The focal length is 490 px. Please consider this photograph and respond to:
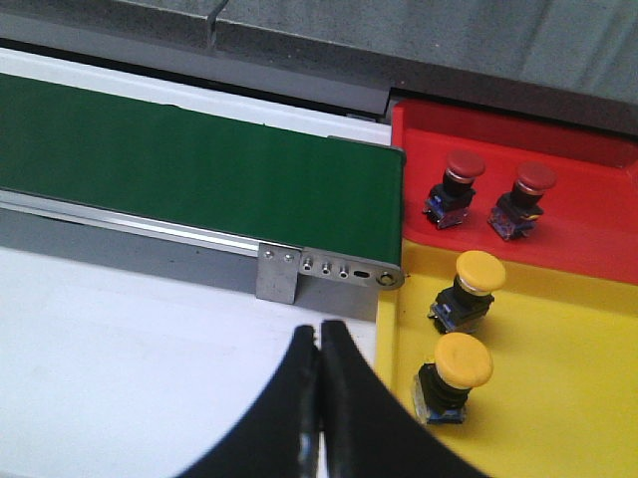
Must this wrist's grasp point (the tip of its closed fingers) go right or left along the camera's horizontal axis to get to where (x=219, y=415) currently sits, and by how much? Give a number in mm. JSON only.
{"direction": "left", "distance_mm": 70}

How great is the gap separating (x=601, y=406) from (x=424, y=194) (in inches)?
10.15

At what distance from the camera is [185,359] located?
0.372 meters

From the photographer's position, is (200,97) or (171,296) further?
(200,97)

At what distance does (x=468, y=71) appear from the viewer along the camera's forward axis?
0.563 metres

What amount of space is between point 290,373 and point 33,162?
0.391 m

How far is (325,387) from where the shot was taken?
0.289ft

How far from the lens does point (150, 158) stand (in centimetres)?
42.2

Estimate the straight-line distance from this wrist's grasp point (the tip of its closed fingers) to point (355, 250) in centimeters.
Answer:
26.3

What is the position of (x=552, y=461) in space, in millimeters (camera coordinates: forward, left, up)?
(351, -168, -166)

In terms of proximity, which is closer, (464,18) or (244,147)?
(244,147)

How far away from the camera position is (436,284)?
45.5cm

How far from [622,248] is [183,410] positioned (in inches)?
18.14

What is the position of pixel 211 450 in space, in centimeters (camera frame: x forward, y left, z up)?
(6.7, 1.4, -3.0)

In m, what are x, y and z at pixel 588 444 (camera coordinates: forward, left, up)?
(0.362, -0.200, -0.159)

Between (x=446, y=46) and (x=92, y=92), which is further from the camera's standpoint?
(x=446, y=46)

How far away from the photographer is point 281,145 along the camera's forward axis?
0.458m

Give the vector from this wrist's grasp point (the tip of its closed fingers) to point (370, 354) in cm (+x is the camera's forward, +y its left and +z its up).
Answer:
(28.0, -4.1, -7.0)

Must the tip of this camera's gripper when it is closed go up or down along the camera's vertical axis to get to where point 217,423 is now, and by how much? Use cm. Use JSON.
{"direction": "down", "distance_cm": 10.4}

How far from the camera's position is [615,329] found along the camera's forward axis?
441 millimetres

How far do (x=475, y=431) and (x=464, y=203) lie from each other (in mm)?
217

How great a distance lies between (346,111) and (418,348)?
0.348 meters

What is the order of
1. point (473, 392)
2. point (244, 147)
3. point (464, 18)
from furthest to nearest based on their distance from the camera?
1. point (464, 18)
2. point (244, 147)
3. point (473, 392)

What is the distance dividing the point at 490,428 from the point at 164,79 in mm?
550

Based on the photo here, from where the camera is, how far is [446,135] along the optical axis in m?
0.630

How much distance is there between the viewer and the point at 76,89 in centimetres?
47.7

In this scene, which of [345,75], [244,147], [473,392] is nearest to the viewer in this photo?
[473,392]
